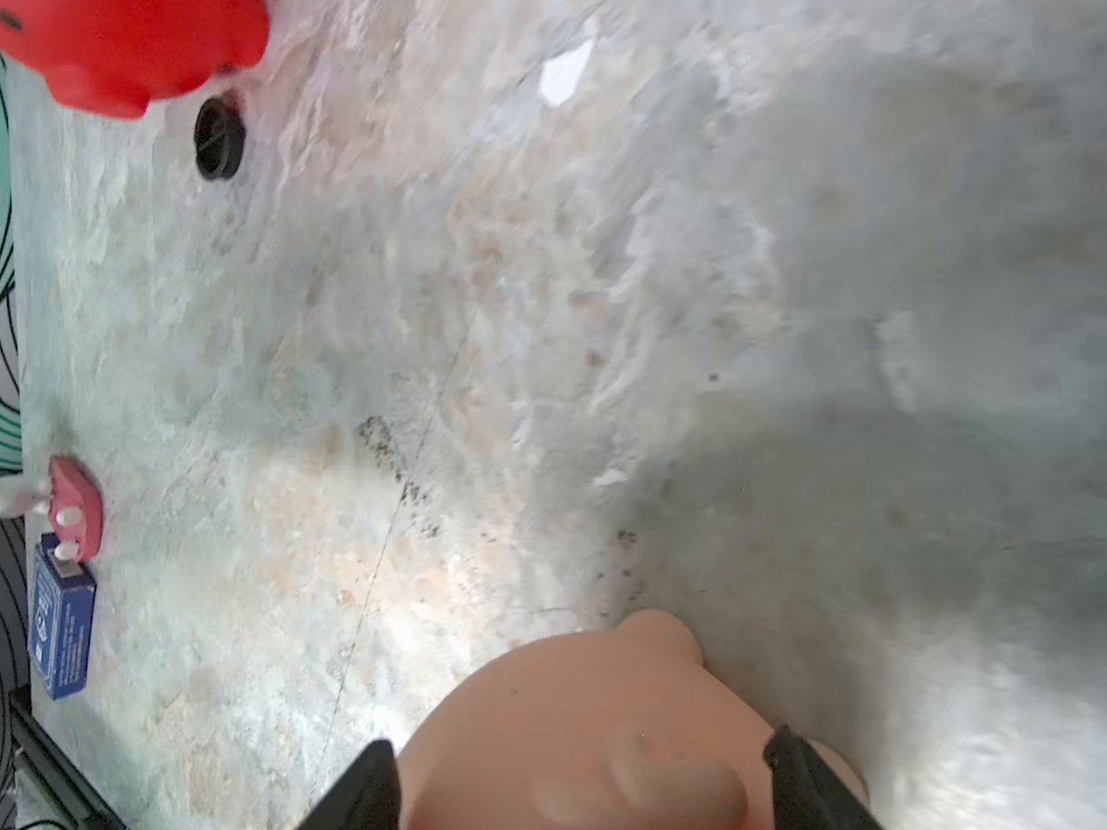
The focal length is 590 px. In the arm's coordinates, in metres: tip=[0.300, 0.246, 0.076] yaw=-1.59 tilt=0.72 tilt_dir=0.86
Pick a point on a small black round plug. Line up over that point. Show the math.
Small black round plug: pixel (217, 136)
Where the gripper would land: (731, 637)
Gap right in the picture ≈ -0.243 m
Gap up in the picture ≈ 0.175 m
Picture right, in the arm's axes = (cos(yaw), sin(yaw)) = (cos(-1.59), sin(-1.59)) = (-0.019, -1.000)
Picture up, in the arm's axes = (-sin(yaw), cos(yaw)) = (1.000, -0.019)
Move = gap right × picture right + gap up × picture up = -0.243 × (-0.019, -1.000) + 0.175 × (1.000, -0.019) = (0.180, 0.240) m
New position = tip + move = (0.300, 0.246) + (0.180, 0.240) = (0.480, 0.486) m
Distance to move = √(0.180² + 0.240²) = 0.300 m
Lined up before moving (within 0.02 m)? 0.300 ≥ 0.02, so no
